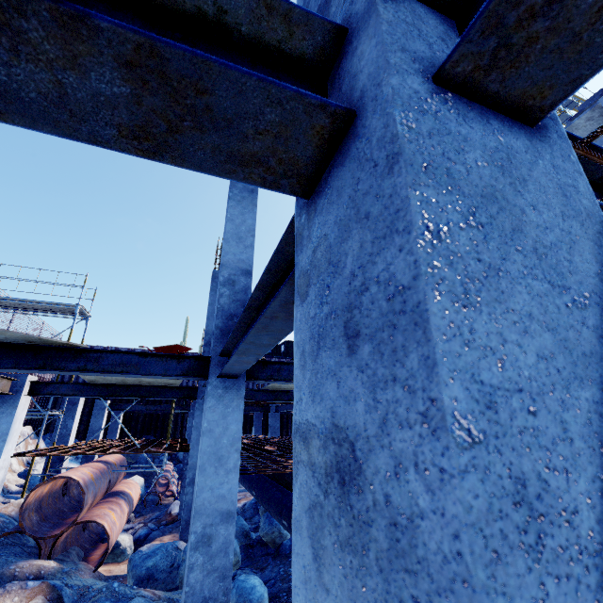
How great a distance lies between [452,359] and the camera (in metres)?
0.42

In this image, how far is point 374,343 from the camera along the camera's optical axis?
0.55m

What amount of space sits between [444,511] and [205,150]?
0.95 m

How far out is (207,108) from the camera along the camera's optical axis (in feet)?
2.43

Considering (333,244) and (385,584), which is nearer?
(385,584)

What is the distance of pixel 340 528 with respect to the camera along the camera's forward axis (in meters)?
0.58

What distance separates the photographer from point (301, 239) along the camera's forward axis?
1.06 metres

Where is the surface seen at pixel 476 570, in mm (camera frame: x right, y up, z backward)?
(188, -289, -324)

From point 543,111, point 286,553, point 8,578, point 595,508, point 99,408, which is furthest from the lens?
point 99,408

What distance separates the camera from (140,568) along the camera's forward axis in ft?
23.8

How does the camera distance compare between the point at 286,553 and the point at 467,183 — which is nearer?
the point at 467,183

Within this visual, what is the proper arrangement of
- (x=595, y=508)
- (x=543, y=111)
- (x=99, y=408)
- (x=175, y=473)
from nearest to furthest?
(x=595, y=508)
(x=543, y=111)
(x=99, y=408)
(x=175, y=473)

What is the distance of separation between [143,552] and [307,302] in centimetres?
1019

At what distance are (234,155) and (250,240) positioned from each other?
5462 millimetres

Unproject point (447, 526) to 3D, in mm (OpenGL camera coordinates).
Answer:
(173, -267, -359)

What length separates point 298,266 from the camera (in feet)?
3.49

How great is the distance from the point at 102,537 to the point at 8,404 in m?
5.54

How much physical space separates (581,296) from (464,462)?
1.50ft

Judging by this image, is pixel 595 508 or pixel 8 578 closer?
pixel 595 508

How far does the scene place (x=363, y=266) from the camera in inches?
24.8

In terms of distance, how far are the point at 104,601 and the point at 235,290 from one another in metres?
6.06

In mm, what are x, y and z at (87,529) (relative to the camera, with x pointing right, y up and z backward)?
(-7070, -7506, -9945)

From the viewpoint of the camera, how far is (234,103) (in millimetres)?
727
